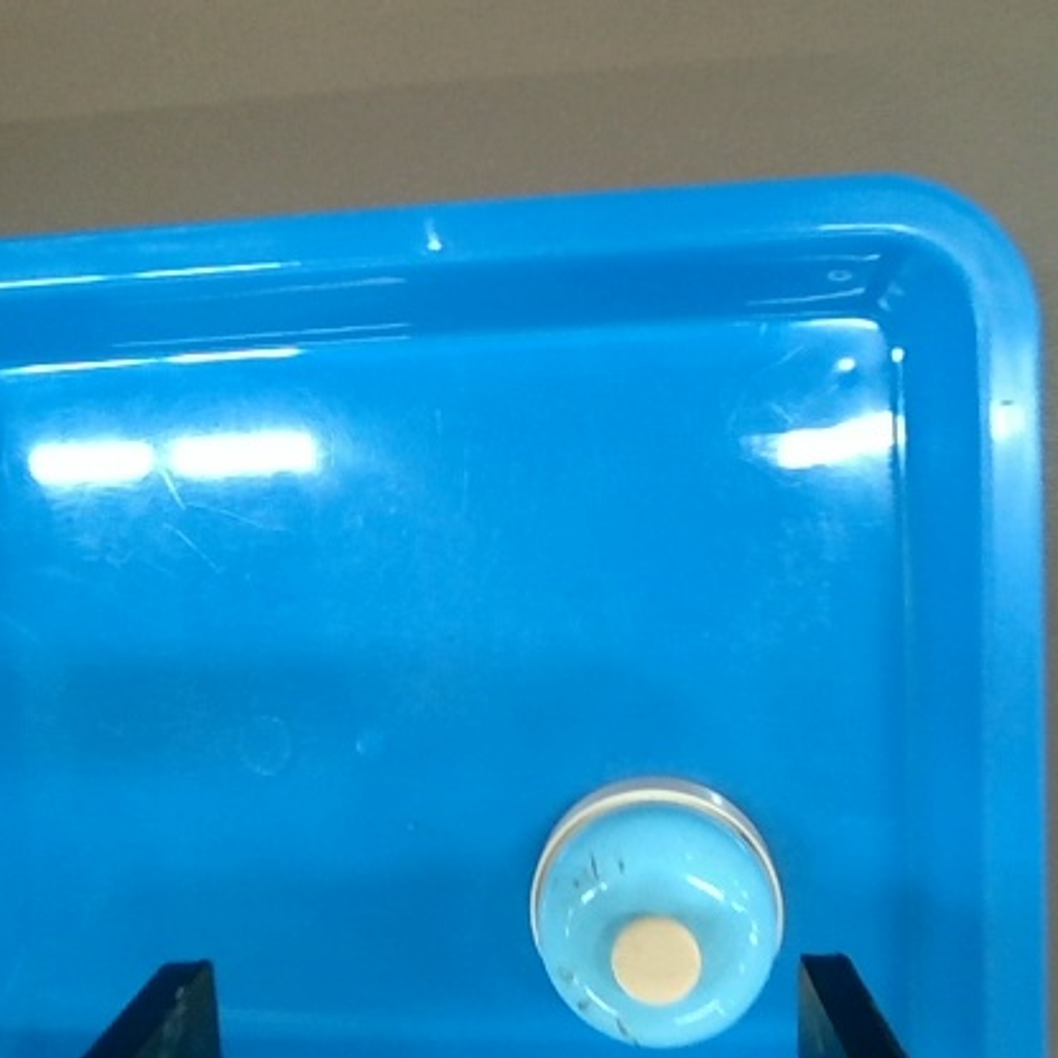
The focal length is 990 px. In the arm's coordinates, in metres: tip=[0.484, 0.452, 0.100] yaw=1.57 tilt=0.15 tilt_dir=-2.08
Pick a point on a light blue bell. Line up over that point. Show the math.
Light blue bell: at (656, 952)
Spot straight below the gripper: (564, 850)
Error right in the picture: about 0.023 m
Error up in the picture: about -0.018 m
Picture right, in the arm's axes = (cos(yaw), sin(yaw)) = (cos(1.57), sin(1.57)) = (0.001, 1.000)
Picture up, in the arm's axes = (-sin(yaw), cos(yaw)) = (-1.000, 0.001)
Move = error right * picture right + error up * picture up = 0.023 * (0.001, 1.000) + (-0.018) * (-1.000, 0.001) = (0.018, 0.023) m
Target = tip + move = (0.484, 0.452) + (0.018, 0.023) = (0.502, 0.475) m
Distance to move = sqrt(0.018^2 + 0.023^2) = 0.029 m
Lined up before moving (within 0.02 m)? 0.029 >= 0.02, so no
